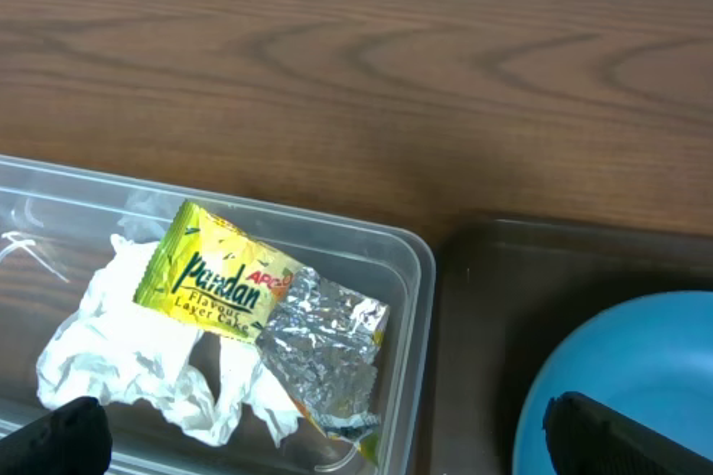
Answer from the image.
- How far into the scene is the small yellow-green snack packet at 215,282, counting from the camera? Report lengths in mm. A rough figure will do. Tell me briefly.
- Looks like 241 mm.
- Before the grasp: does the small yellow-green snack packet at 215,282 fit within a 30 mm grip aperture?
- no
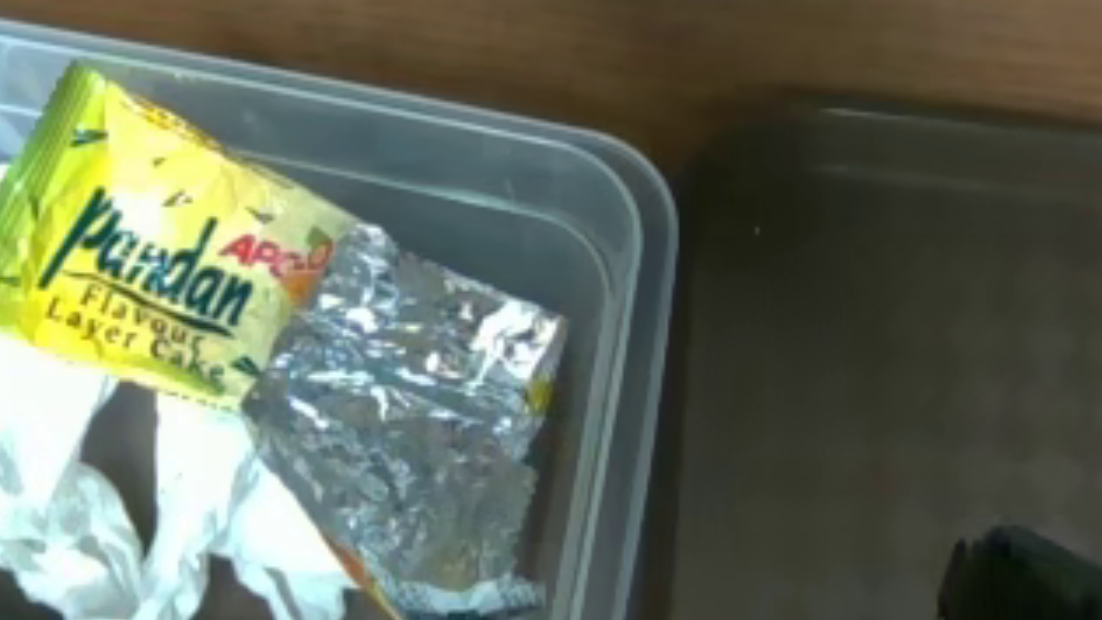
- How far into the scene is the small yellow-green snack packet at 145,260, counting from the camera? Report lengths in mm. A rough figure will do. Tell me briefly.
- Looks like 241 mm.
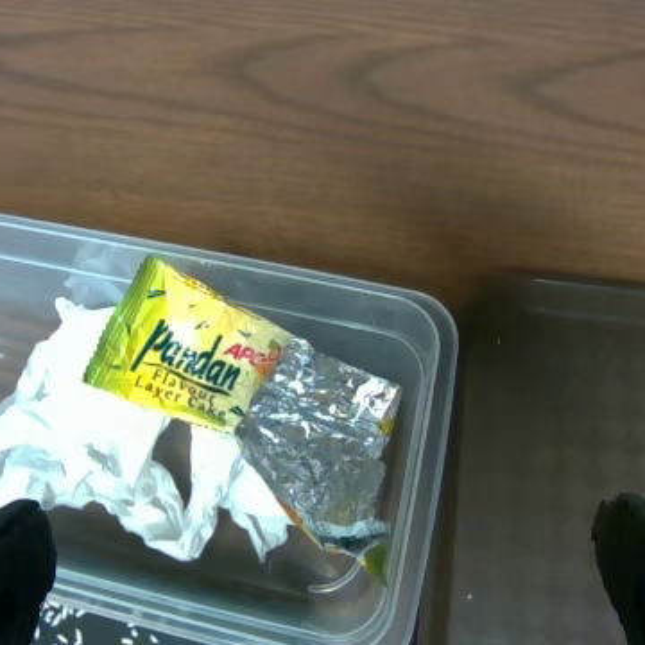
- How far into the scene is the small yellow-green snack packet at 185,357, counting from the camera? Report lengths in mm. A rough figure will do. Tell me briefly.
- Looks like 241 mm.
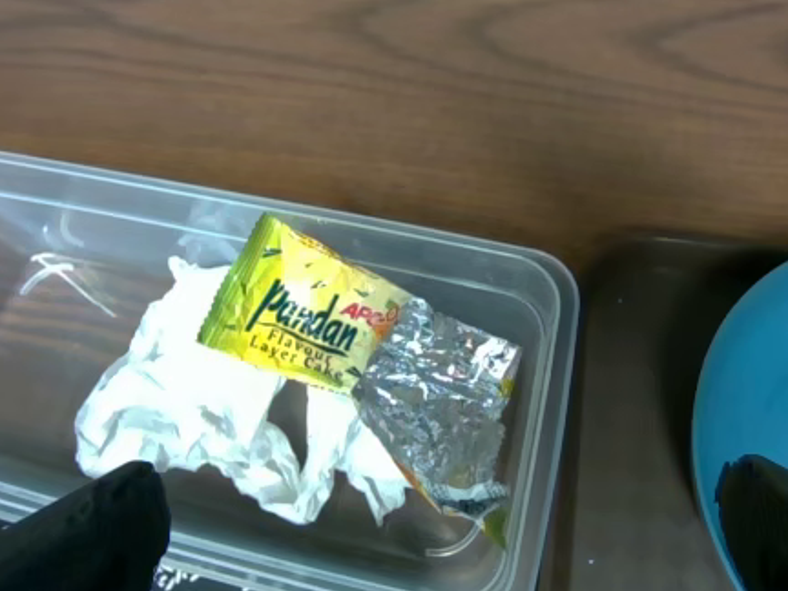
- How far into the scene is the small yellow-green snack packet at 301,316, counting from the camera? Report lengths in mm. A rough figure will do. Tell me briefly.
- Looks like 241 mm.
